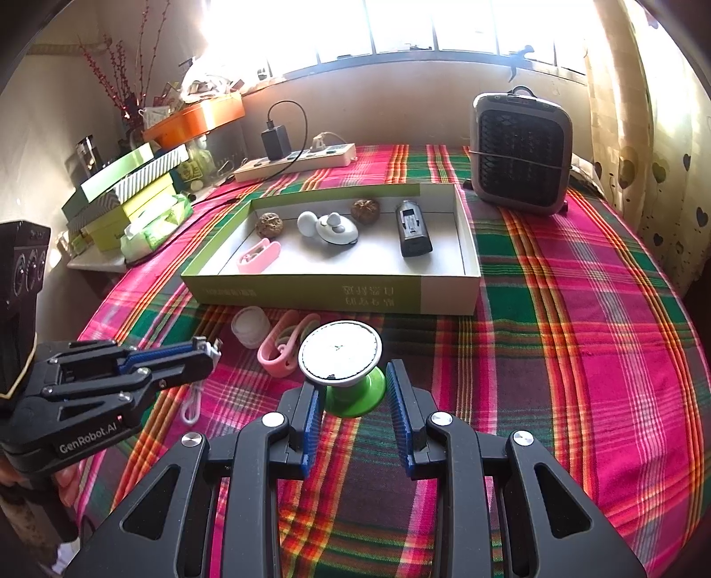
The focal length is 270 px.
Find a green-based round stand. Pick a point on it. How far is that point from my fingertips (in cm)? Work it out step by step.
Where the fingertips would meet: pixel (355, 374), depth ≈ 12.9 cm
Green-based round stand: pixel (345, 363), depth ≈ 10.2 cm
Forward = object depth − fingertip depth = 10.2 − 12.9 = -2.7 cm
Right of the fingertips ≈ -0.4 cm
Down from the fingertips ≈ -1.2 cm
Straight-line distance = √(forward² + right² + down²) = √((-2.7)² + (-0.4)² + (-1.2)²) = 3.0 cm
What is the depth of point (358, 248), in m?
0.251
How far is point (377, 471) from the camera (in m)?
0.119
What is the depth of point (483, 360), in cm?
15.2
